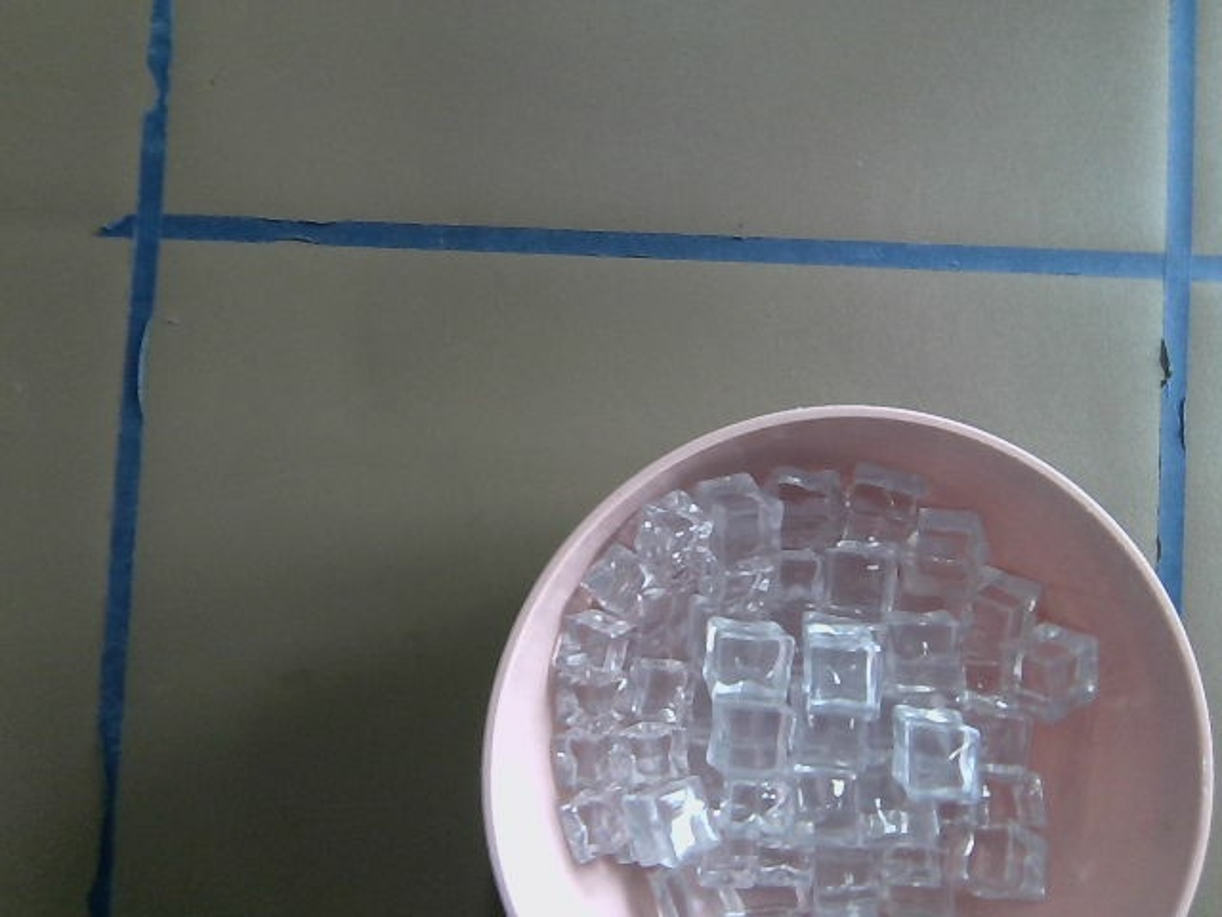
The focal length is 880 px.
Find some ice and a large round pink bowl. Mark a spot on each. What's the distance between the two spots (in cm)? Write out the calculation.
Ice: at (1058, 658), depth ≈ 28.3 cm
Large round pink bowl: at (1127, 765), depth ≈ 27.0 cm
Difference in the image plane ≈ 3.4 cm
Depth difference = 28.3 - 27.0 = 1.3 cm
Total distance = √(difference in the image plane² + depth difference²) = √(3.4² + 1.3²) = 3.6 cm
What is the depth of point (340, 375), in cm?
34.6
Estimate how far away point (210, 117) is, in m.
0.348
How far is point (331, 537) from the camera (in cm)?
34.5
